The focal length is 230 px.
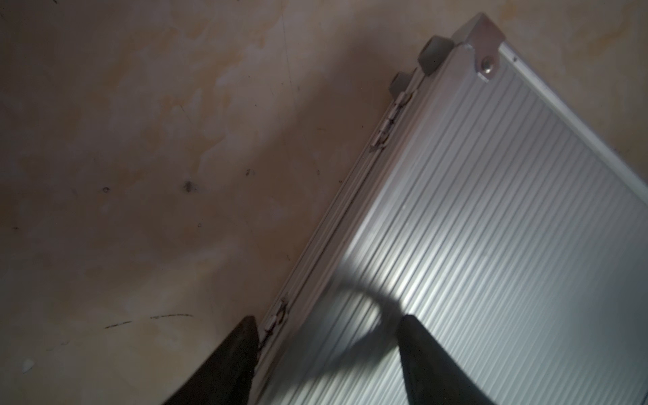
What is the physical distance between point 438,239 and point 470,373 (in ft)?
0.206

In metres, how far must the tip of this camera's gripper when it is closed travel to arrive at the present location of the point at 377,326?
0.022

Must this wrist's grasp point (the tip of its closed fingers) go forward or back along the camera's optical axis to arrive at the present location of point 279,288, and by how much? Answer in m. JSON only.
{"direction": "forward", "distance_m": 0.051}

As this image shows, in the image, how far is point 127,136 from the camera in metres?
0.127

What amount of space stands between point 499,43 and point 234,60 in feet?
0.437

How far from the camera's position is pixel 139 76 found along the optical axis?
127 mm

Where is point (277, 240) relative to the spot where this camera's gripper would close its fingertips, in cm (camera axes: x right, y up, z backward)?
(-3.0, 2.7, -5.0)

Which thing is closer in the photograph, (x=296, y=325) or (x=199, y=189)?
(x=296, y=325)

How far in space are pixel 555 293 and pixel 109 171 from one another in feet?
0.786

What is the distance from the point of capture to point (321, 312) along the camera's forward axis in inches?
3.37

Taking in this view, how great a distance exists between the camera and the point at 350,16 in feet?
0.475

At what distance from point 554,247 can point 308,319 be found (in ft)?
0.387

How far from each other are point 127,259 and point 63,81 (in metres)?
0.096

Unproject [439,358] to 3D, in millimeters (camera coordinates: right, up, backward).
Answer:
(36, -46, -70)

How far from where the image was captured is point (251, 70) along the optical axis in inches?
5.37

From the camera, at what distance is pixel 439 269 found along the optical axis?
0.094m

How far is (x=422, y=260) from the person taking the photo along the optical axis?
3.64 inches

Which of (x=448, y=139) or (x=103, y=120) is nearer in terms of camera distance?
(x=448, y=139)

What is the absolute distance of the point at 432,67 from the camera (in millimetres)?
98

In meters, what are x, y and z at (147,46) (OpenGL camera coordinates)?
(-0.099, 0.081, -0.126)

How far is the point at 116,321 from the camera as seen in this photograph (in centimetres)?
13.2

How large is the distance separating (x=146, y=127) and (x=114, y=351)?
0.124 meters

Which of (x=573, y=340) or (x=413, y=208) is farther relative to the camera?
(x=573, y=340)

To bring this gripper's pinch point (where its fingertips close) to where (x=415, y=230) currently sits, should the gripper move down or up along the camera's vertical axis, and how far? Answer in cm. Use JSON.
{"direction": "up", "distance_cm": 3.9}

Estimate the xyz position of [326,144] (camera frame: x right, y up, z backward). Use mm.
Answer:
(2, 34, -147)
